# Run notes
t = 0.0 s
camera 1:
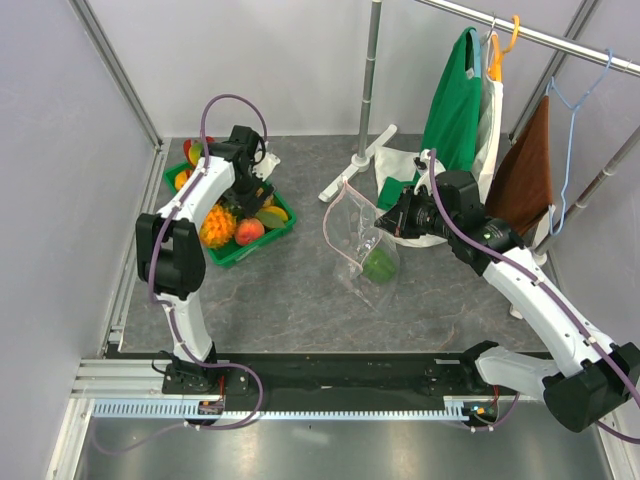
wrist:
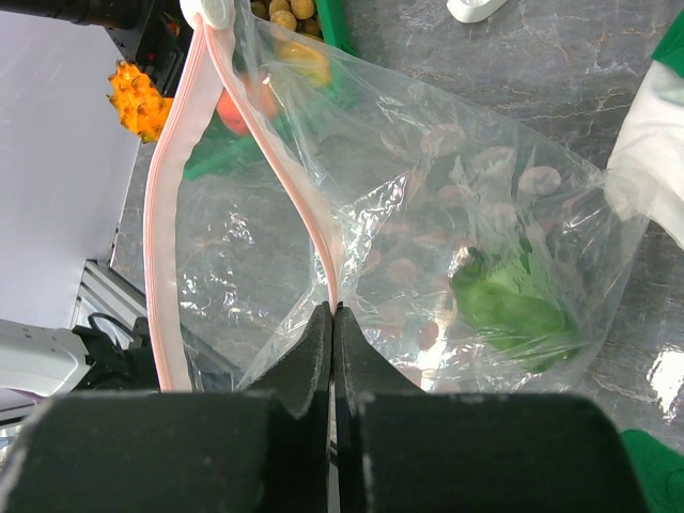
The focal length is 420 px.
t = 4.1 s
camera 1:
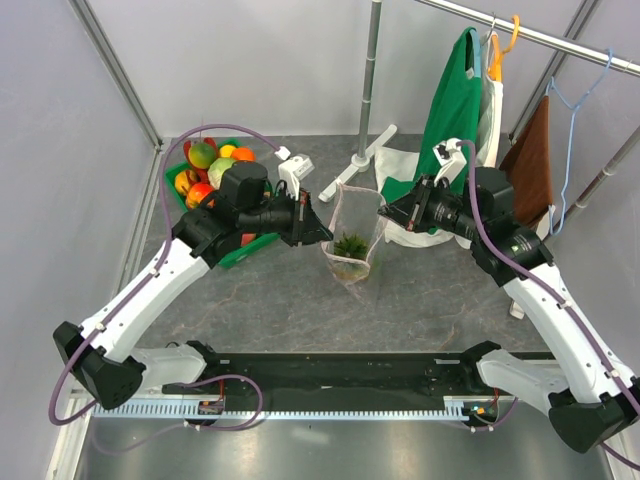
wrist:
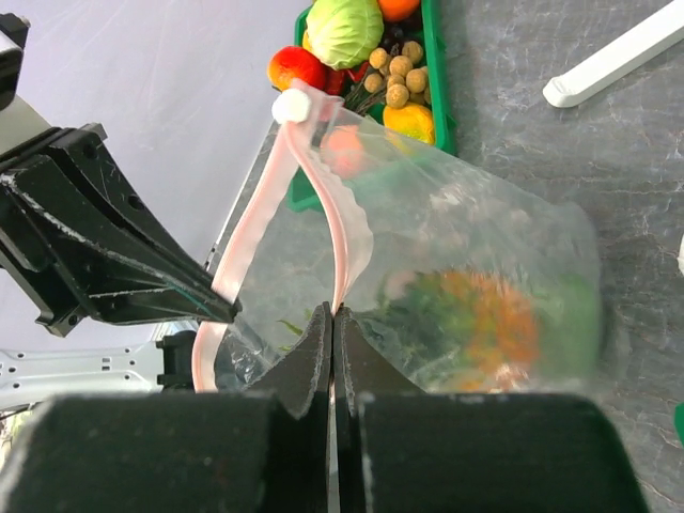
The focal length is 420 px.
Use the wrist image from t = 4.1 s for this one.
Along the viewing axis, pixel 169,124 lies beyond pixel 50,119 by 4in.
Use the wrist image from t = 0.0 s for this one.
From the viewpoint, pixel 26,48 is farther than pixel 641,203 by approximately 12in.
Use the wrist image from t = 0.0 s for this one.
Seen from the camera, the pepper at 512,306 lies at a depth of 13in.
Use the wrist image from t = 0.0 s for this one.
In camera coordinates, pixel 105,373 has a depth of 19in.
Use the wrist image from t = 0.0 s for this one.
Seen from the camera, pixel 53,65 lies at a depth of 25in.
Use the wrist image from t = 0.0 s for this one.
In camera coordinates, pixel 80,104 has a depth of 26in.
